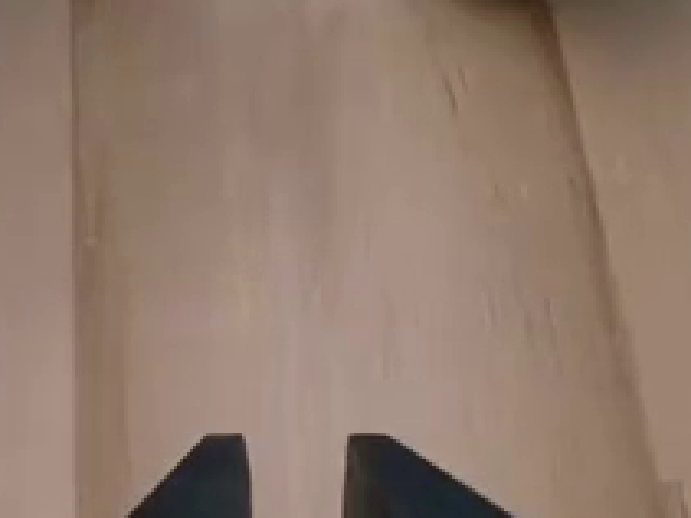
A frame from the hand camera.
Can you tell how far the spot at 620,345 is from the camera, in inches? 10.6 in
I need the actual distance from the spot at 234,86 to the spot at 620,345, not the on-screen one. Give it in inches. 5.0 in
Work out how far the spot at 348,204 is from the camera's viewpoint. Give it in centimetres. 28.7 cm
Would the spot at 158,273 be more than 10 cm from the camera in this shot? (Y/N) Y
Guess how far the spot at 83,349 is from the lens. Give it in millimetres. 274 mm
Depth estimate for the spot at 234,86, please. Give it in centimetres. 30.4 cm
